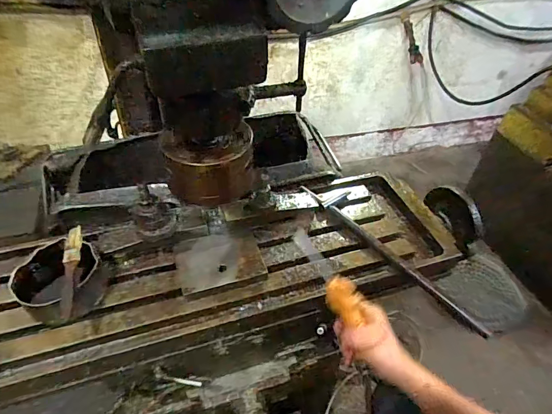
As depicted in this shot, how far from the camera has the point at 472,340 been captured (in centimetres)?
162.9

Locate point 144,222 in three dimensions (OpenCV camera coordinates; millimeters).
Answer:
(-196, 23, 574)

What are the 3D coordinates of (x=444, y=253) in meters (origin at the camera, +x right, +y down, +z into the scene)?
(0.287, 0.079, 0.657)

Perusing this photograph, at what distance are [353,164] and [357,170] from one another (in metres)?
0.114

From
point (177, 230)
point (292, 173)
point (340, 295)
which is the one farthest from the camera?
point (292, 173)

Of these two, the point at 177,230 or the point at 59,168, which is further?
the point at 59,168

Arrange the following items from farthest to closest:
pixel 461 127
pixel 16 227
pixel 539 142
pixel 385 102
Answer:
pixel 461 127
pixel 385 102
pixel 539 142
pixel 16 227

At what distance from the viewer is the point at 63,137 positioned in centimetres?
164.8

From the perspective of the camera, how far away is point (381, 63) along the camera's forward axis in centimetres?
187.2

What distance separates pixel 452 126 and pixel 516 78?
17.86 inches

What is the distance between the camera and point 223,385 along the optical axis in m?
0.640

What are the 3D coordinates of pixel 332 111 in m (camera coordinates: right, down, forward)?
(0.301, -0.508, 2.050)

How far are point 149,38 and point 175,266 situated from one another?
35.2 centimetres

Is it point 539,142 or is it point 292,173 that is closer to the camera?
point 292,173

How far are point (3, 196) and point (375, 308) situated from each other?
150.9 cm

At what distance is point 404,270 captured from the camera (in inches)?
24.20

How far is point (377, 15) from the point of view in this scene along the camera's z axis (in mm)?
1668

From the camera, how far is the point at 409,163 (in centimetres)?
228.0

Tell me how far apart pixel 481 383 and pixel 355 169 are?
4.310 feet

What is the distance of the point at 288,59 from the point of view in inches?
68.02

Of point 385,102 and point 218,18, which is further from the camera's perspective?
point 385,102

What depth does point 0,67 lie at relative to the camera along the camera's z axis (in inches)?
59.86

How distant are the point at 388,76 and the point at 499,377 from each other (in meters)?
1.442
